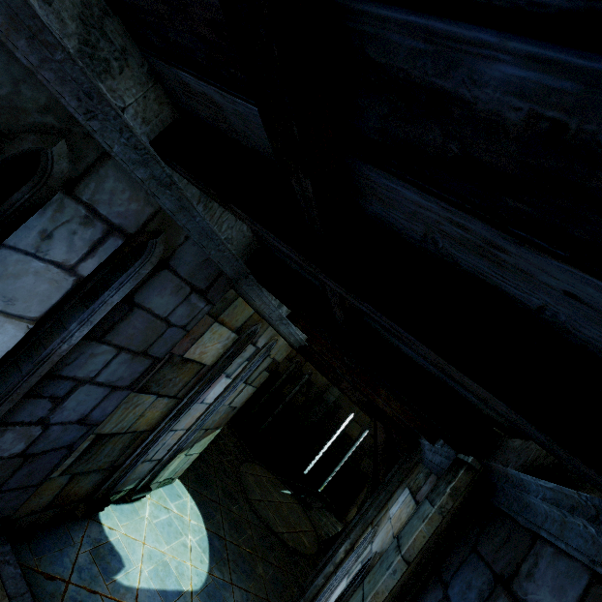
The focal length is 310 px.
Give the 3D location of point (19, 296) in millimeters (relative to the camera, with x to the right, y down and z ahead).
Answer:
(-1959, -31, 2139)

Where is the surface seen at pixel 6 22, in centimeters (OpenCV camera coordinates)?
(-134, -127, 139)

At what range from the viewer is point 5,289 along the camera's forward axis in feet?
6.72

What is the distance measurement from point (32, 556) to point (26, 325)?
325 centimetres

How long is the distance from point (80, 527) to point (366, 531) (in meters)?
4.24

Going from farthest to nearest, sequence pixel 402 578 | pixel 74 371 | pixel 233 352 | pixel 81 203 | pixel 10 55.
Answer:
pixel 233 352 > pixel 74 371 > pixel 402 578 > pixel 81 203 > pixel 10 55

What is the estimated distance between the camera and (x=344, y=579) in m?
4.24

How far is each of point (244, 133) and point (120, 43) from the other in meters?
0.83

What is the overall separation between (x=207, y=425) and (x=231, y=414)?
77 centimetres

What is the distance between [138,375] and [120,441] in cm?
133

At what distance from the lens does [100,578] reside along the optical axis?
394 centimetres

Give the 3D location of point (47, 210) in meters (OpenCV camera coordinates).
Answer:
(-1.61, -0.58, 1.96)

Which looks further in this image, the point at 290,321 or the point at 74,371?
the point at 290,321

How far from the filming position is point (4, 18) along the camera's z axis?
4.54ft

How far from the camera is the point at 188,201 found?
2566 mm

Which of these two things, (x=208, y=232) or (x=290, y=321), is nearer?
(x=208, y=232)

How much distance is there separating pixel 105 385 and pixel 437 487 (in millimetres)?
3418

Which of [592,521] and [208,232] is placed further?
[208,232]

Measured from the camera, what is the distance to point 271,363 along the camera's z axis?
6664 mm

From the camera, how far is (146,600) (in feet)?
13.6

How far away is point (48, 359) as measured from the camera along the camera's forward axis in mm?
2579

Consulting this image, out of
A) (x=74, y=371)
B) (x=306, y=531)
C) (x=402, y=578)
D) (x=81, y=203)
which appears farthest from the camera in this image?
(x=306, y=531)

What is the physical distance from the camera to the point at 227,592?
5298 mm
